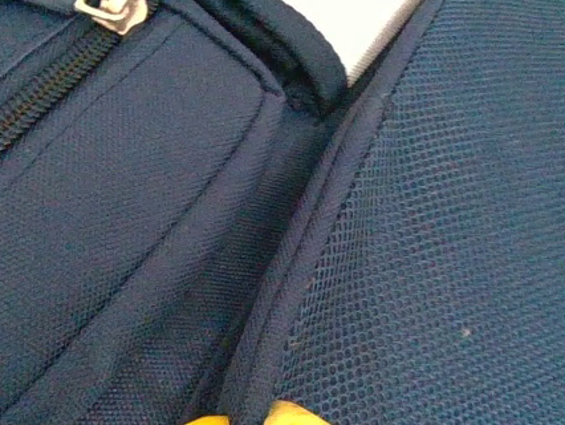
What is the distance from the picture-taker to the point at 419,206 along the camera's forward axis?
125 mm

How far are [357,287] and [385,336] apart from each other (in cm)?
1.2

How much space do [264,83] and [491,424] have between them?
0.346 ft

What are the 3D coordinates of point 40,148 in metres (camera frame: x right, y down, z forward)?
(-0.058, -0.015, 0.121)

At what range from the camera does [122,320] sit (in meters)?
0.115

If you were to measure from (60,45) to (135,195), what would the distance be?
4.6 cm

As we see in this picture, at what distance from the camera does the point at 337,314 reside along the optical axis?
106 millimetres

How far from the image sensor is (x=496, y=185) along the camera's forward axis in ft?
0.456

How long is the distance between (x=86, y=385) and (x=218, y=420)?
0.134 ft

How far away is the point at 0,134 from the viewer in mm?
119

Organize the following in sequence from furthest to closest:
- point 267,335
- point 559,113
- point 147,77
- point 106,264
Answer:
point 559,113
point 147,77
point 106,264
point 267,335

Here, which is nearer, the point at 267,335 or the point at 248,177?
the point at 267,335

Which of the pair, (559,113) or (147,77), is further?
(559,113)

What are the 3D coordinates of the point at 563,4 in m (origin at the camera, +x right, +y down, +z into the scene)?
(0.092, -0.068, 0.181)

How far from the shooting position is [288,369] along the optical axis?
0.097m

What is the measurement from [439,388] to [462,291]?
24mm

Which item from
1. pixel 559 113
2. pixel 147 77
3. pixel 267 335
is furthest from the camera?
pixel 559 113

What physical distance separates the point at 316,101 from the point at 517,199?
0.202 ft

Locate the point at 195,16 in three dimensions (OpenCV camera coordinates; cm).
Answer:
(-2.5, -5.5, 14.8)

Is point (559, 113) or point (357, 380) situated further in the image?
point (559, 113)

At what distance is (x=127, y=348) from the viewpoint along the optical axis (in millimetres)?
116

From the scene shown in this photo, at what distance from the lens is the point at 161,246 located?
0.125 metres

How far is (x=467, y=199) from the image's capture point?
13.3 cm
